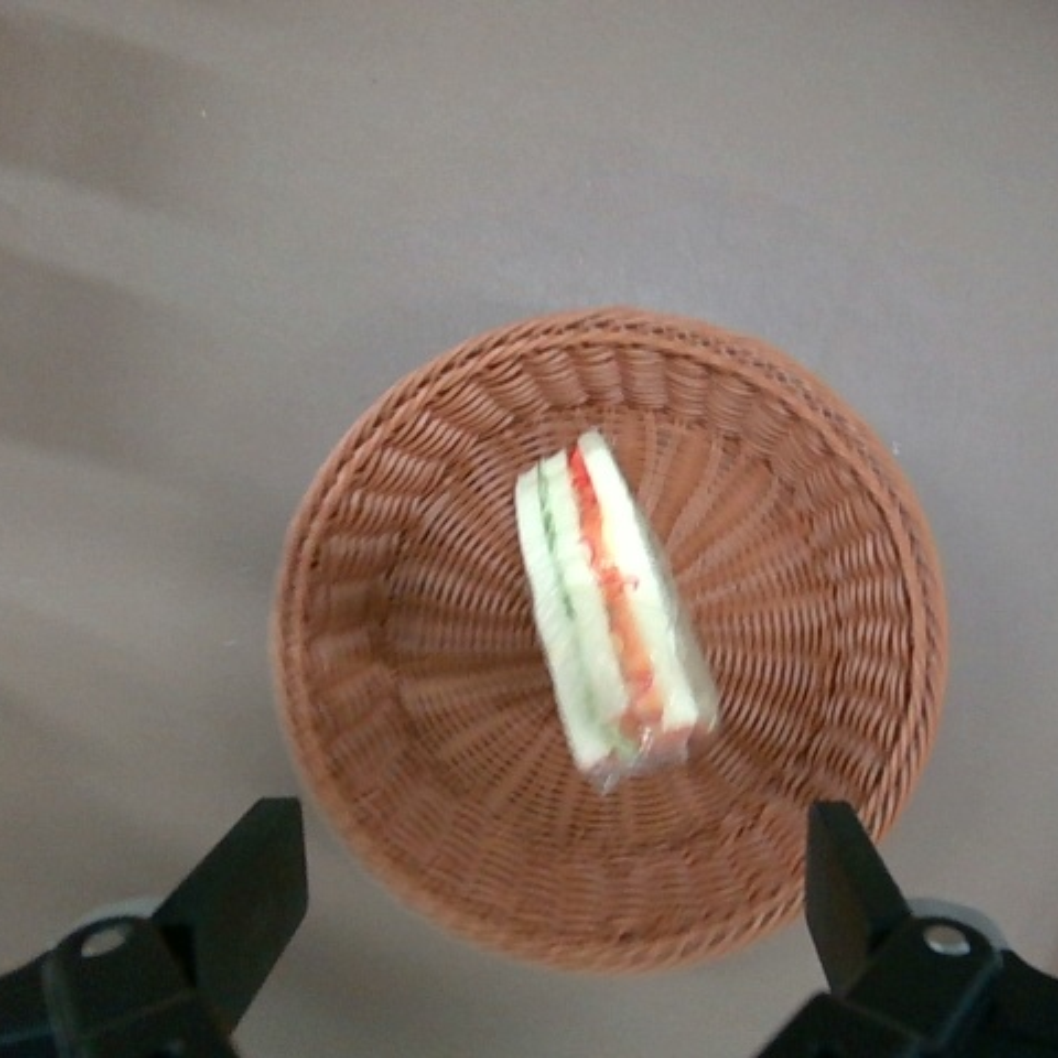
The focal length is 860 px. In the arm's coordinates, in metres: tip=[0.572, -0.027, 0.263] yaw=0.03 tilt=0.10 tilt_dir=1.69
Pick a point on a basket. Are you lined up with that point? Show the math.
Basket: at (413, 660)
Where the gripper would land: (592, 660)
Offset right in the picture ≈ -0.092 m
Offset up in the picture ≈ -0.021 m
Picture right, in the arm's axes = (cos(yaw), sin(yaw)) = (cos(0.03), sin(0.03)) = (1.000, 0.030)
Picture up, in the arm's axes = (-sin(yaw), cos(yaw)) = (-0.030, 1.000)
Move = offset right * picture right + offset up * picture up = -0.092 * (1.000, 0.030) + (-0.021) * (-0.030, 1.000) = (-0.091, -0.024) m
New position = tip + move = (0.572, -0.027) + (-0.091, -0.024) = (0.481, -0.051) m
Distance to move = sqrt((-0.091)^2 + (-0.024)^2) = 0.094 m
Lined up (within 0.02 m)? 0.094 >= 0.02, so no
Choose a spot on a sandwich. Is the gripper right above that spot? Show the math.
Sandwich: at (609, 609)
Where the gripper would land: (592, 660)
Offset right in the picture ≈ 0.005 m
Offset up in the picture ≈ 0.016 m
Picture right, in the arm's axes = (cos(yaw), sin(yaw)) = (cos(0.03), sin(0.03)) = (1.000, 0.030)
Picture up, in the arm's axes = (-sin(yaw), cos(yaw)) = (-0.030, 1.000)
Move = offset right * picture right + offset up * picture up = 0.005 * (1.000, 0.030) + 0.016 * (-0.030, 1.000) = (0.005, 0.016) m
New position = tip + move = (0.572, -0.027) + (0.005, 0.016) = (0.577, -0.011) m
Distance to move = sqrt(0.005^2 + 0.016^2) = 0.017 m
Lined up (within 0.02 m)? 0.017 < 0.02, so yes
